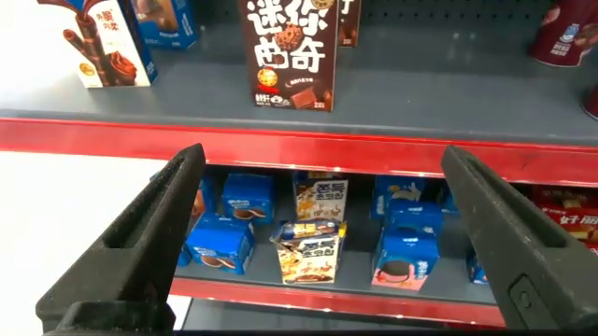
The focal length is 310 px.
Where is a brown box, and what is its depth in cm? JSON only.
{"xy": [290, 26], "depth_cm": 27.7}
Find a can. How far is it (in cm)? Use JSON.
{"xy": [565, 40], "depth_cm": 37.8}
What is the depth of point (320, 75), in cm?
30.5
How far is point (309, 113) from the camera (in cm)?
33.3
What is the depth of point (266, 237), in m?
0.683
